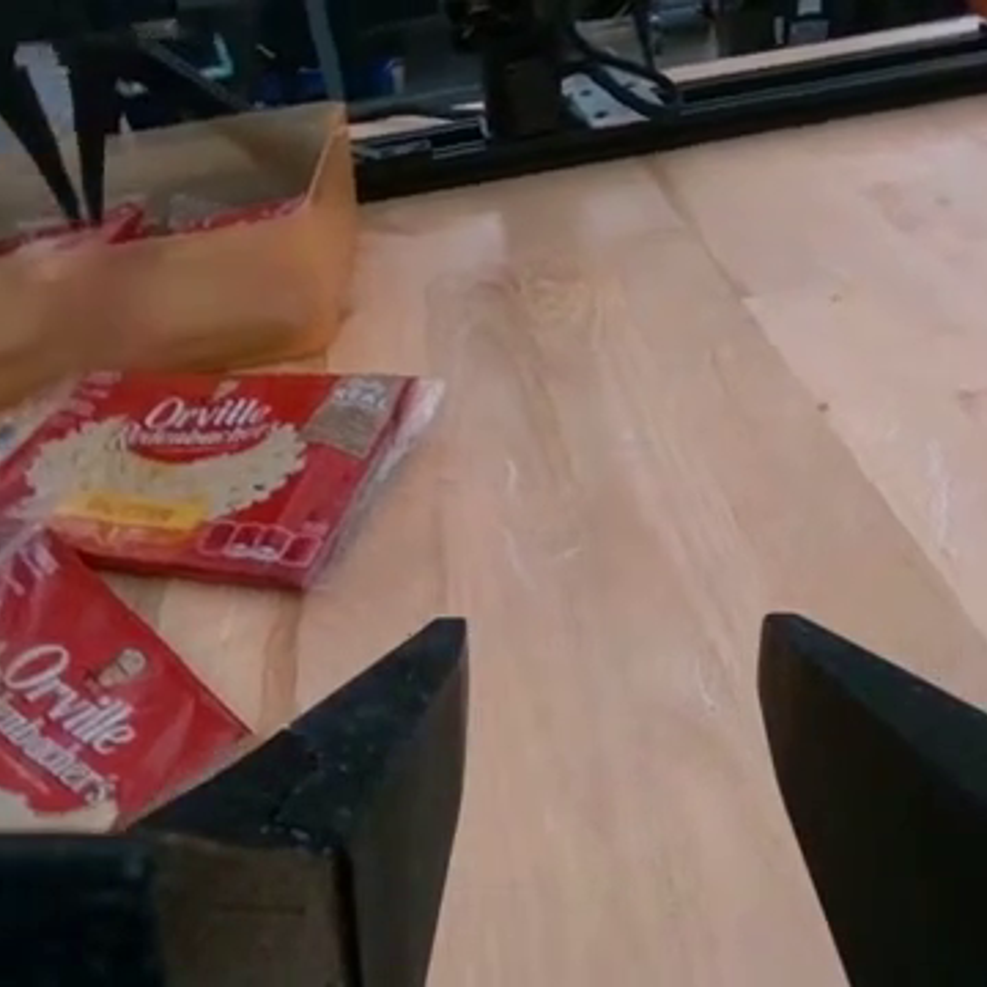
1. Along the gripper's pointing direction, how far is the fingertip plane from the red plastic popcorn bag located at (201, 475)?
20.5 centimetres
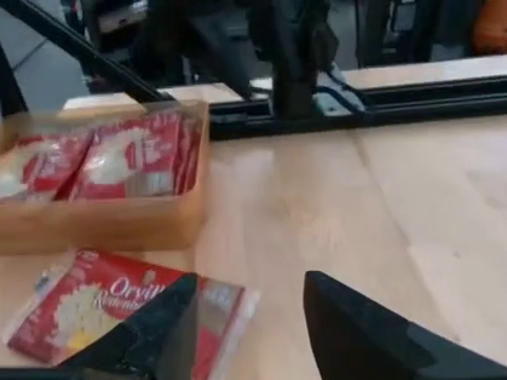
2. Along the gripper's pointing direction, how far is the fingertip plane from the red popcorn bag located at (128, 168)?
26.2 centimetres
